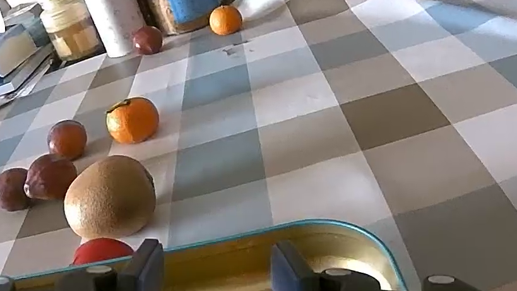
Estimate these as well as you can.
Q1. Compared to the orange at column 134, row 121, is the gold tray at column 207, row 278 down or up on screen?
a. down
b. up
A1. a.

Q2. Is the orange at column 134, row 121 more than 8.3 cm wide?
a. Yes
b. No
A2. b.

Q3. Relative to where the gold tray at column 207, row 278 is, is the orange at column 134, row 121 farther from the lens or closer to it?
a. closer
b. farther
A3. b.

